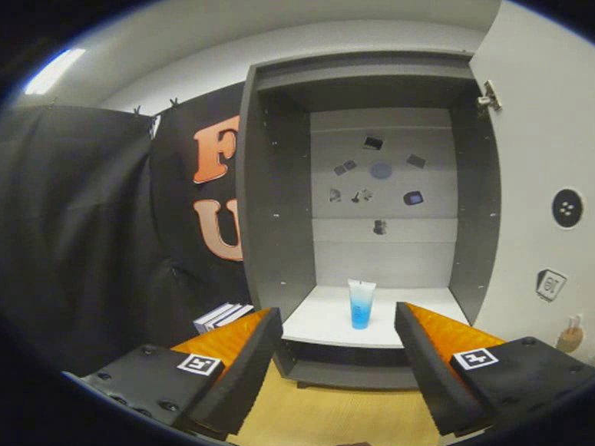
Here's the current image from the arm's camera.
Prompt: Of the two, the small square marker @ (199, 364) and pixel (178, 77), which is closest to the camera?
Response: small square marker @ (199, 364)

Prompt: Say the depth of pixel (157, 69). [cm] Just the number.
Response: 132.4

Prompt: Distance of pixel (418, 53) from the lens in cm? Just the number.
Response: 28.8

